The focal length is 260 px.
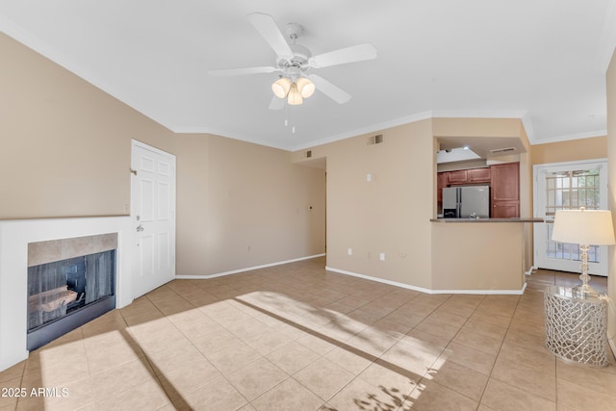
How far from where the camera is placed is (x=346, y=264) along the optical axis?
4.86m

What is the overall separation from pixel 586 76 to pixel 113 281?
5877 mm

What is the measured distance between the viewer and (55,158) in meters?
2.41

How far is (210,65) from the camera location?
258 centimetres

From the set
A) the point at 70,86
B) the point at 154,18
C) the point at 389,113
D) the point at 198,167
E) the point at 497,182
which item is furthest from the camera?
the point at 497,182

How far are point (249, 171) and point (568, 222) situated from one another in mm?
4585

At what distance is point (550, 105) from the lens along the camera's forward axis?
3521 mm

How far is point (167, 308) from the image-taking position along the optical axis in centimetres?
318

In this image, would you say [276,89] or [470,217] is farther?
[470,217]

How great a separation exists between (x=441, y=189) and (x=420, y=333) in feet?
16.2

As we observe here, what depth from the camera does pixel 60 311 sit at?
8.34 ft

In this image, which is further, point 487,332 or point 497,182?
point 497,182

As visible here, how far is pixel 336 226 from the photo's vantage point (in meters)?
5.04

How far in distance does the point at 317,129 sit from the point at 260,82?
1.86 meters

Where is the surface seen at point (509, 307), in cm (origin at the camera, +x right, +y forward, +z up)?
(250, 319, -127)

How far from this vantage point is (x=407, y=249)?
4008mm

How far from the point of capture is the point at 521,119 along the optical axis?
3.80 meters

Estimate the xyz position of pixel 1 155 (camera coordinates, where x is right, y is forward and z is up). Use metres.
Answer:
(-2.40, 2.01, 0.39)

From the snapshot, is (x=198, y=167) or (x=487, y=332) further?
(x=198, y=167)

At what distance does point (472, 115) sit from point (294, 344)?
383 centimetres

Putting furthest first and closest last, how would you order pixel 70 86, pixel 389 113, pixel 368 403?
pixel 389 113 → pixel 70 86 → pixel 368 403

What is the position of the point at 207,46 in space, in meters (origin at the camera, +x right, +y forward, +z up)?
(-0.89, 2.28, 1.41)

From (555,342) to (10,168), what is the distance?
4715 millimetres
